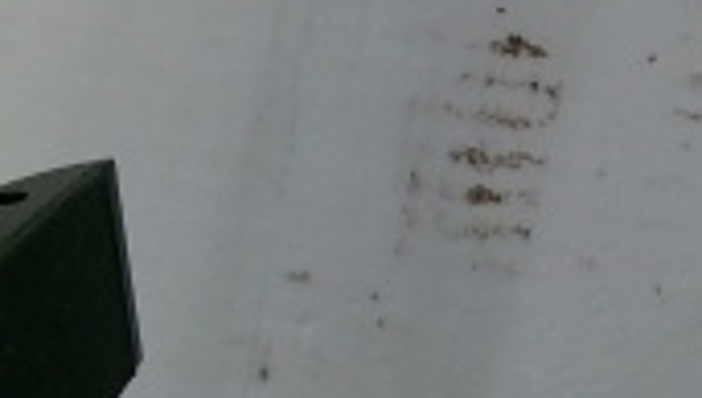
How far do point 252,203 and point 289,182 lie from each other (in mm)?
13

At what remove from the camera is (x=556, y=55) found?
260mm

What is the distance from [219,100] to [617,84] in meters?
0.120

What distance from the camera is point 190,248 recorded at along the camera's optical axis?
28.2 cm

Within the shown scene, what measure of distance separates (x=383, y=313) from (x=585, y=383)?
6.5 cm

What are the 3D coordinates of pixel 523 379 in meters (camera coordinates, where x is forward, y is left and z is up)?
(0.268, -0.053, -0.055)

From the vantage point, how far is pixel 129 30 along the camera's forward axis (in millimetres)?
281

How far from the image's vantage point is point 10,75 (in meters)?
0.289

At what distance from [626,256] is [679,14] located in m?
0.074

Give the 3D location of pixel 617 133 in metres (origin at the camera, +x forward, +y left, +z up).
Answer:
(0.258, -0.080, 0.020)

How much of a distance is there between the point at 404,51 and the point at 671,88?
0.264 ft

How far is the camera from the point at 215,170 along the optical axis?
0.280 m

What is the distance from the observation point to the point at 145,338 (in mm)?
283

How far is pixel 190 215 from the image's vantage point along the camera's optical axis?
0.282 m

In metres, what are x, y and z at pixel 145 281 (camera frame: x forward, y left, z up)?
(0.284, 0.061, -0.025)

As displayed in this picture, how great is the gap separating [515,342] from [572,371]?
1.9 cm

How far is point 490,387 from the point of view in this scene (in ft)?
0.884

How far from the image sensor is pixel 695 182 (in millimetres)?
255
